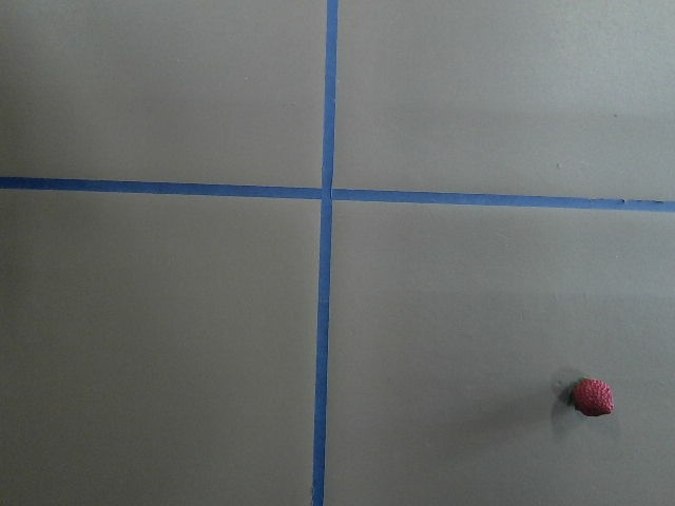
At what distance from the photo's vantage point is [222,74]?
43.2cm

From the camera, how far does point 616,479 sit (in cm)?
42.5

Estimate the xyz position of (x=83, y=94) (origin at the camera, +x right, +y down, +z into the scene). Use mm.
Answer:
(-221, -141, 426)

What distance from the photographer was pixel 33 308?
0.415 meters

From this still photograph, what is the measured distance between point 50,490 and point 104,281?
17.9 centimetres

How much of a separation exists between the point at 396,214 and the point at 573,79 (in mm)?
204

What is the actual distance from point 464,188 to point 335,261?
13.1 cm

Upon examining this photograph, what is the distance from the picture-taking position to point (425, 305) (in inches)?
16.82

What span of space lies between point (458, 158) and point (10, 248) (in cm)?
39.5

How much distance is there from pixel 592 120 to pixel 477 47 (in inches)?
4.84

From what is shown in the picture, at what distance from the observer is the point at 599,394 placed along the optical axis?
39.9 centimetres

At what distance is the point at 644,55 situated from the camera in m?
0.447

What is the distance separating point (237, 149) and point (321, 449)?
0.880ft

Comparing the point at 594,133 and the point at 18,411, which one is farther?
the point at 594,133

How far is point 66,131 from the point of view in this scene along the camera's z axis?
42.4 centimetres

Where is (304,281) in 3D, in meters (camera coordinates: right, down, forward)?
(-0.029, 0.023, 0.424)

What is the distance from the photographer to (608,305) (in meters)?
0.433

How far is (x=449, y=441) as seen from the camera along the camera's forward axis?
42.1cm

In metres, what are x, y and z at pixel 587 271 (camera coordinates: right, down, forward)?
(0.221, 0.014, 0.434)
